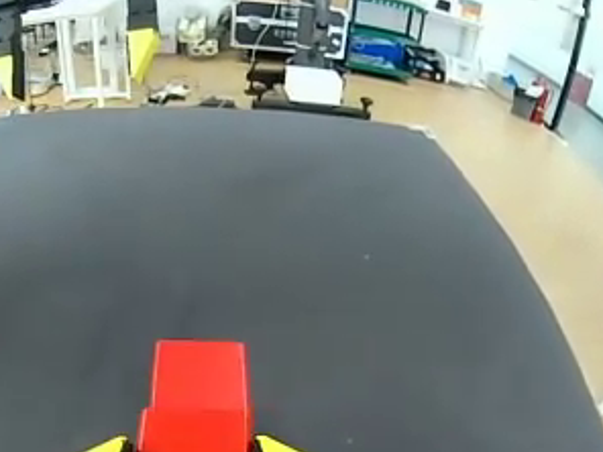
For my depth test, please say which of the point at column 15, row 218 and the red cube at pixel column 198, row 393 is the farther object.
The point at column 15, row 218 is the farther one.
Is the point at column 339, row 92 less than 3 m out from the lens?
yes
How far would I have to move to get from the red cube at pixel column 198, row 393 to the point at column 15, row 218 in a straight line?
Close to 0.34 m.
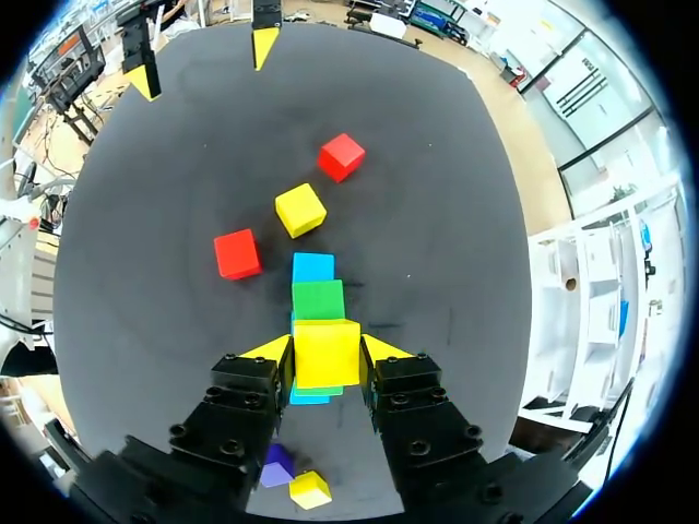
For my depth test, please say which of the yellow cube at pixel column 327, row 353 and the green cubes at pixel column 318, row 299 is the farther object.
The green cubes is the farther one.
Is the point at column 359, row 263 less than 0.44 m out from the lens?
yes
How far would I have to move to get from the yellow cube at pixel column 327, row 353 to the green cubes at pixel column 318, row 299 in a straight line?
Close to 0.04 m.
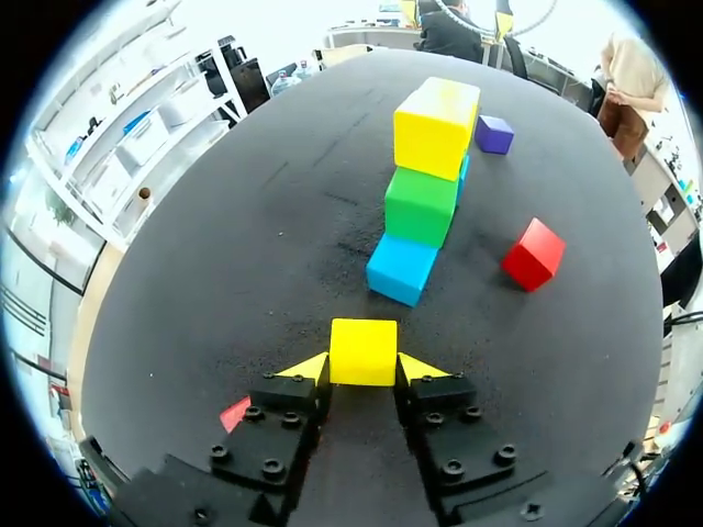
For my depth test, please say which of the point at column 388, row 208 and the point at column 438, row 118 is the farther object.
The point at column 388, row 208 is the farther one.
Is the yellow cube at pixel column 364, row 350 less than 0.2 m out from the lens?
yes
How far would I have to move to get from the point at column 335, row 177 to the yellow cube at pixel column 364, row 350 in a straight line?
Close to 0.15 m.
